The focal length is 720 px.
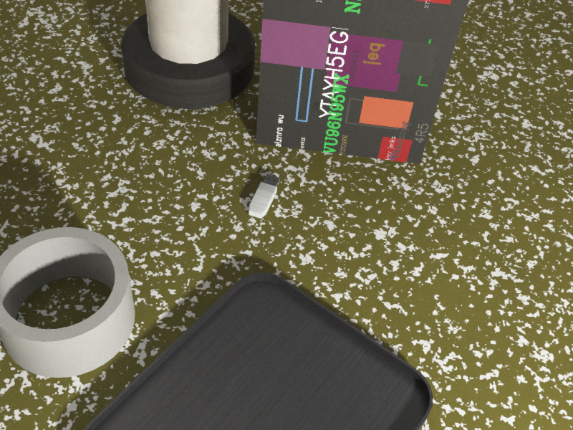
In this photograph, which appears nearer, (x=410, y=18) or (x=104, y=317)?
(x=104, y=317)

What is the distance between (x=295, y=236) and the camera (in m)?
0.590

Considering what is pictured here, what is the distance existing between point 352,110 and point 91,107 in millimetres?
246

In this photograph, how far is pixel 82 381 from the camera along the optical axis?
1.620ft

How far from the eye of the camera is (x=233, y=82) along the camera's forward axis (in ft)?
2.216

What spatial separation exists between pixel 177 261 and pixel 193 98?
177mm

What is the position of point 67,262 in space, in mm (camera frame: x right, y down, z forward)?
(-163, 35, 535)

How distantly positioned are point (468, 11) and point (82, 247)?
53.1 cm

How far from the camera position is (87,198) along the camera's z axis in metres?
0.601

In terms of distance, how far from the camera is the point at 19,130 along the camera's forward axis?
64.7cm

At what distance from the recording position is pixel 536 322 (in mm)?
552

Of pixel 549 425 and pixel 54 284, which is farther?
pixel 54 284

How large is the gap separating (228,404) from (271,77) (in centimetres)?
26.7

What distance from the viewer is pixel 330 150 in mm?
652

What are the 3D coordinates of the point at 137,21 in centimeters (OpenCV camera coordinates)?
(-14.6, -18.9, 70.7)

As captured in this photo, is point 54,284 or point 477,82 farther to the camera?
point 477,82

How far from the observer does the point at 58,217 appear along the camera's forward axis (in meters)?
0.586
